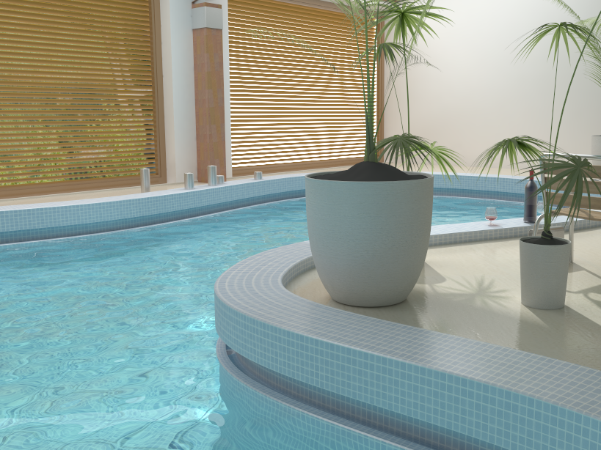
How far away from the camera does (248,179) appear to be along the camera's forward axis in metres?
9.18

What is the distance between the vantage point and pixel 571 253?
4.13m

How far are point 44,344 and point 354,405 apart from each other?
185cm

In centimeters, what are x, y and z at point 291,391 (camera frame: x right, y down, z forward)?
(-4, 73, 288)

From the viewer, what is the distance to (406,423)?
2479 mm

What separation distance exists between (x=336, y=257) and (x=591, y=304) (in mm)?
1312

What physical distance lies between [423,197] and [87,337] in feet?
6.57

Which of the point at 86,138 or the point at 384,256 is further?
the point at 86,138

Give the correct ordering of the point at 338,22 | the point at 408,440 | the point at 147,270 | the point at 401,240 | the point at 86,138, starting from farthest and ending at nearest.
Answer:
the point at 338,22
the point at 86,138
the point at 147,270
the point at 401,240
the point at 408,440

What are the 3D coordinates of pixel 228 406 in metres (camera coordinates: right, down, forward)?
(-0.30, 0.76, 2.77)

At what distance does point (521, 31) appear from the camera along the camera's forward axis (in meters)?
11.0

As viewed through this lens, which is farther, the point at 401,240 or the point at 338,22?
the point at 338,22

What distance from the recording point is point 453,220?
750 cm

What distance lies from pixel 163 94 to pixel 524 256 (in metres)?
7.15

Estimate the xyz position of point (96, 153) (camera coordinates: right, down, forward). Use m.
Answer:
(-2.76, -0.97, 8.93)

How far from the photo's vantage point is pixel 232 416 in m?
2.68

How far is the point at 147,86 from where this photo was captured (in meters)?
9.37

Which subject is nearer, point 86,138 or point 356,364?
point 356,364

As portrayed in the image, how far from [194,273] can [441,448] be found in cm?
307

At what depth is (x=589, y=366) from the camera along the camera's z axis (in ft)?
7.99

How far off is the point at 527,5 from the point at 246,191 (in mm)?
6075

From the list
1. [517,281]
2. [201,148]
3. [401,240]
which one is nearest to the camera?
[401,240]

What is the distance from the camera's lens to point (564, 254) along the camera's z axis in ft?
10.2
